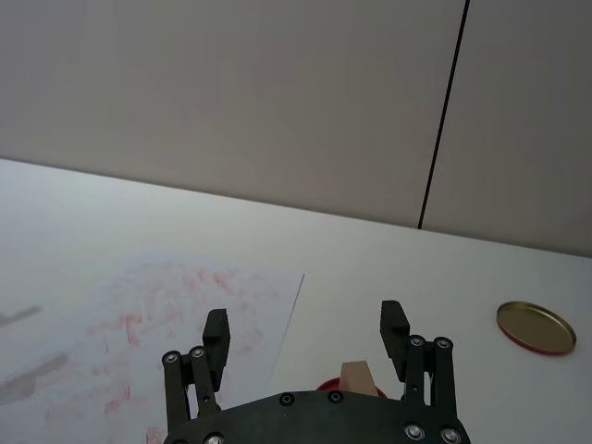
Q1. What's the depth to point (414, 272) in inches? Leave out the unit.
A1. 16.5

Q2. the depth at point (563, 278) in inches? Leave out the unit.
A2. 16.1

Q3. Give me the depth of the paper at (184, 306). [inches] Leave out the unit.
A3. 14.2

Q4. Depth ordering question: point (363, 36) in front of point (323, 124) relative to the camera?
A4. Yes.

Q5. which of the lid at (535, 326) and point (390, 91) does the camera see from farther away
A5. point (390, 91)

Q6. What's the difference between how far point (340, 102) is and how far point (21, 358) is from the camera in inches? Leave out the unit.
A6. 6.2

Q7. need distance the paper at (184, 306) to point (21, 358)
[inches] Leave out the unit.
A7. 5.3

